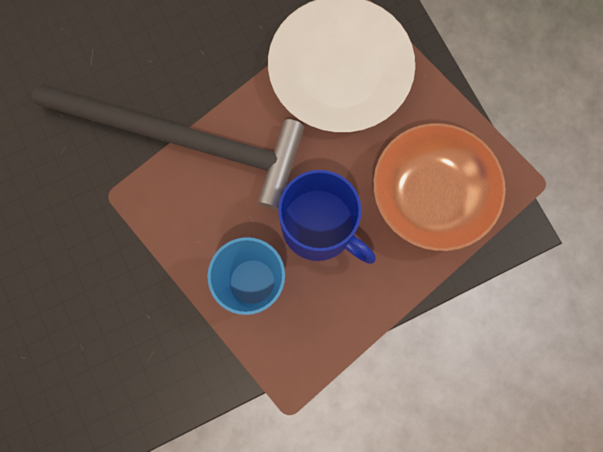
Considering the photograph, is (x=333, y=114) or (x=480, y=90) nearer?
(x=333, y=114)

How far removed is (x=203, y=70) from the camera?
725mm

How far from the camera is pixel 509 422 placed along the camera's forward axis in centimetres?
151.9

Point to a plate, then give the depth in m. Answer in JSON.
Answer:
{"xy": [341, 64], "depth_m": 0.721}

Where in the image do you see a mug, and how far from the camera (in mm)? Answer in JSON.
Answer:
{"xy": [322, 217], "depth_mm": 683}

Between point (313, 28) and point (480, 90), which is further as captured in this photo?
point (480, 90)

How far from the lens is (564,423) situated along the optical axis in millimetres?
1519

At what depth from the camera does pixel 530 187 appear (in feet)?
2.28

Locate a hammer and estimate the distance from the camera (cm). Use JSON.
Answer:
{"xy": [189, 138], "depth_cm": 68.0}

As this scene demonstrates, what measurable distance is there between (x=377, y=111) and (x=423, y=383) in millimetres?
1052

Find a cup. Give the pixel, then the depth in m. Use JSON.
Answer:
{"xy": [246, 276], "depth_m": 0.669}

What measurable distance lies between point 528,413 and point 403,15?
1219mm

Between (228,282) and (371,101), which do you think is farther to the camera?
(371,101)

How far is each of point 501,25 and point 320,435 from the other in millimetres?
1357

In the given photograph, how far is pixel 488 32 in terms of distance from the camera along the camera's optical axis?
1.74m

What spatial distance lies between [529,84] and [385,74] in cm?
118.1

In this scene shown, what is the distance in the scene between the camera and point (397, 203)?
2.240ft

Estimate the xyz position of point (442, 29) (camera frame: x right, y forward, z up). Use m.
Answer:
(0.444, 1.745, 0.617)

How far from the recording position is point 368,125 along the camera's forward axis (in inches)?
26.96

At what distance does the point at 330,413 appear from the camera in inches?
60.00

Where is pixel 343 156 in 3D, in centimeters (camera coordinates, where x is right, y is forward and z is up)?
(5.3, 70.2, 8.8)
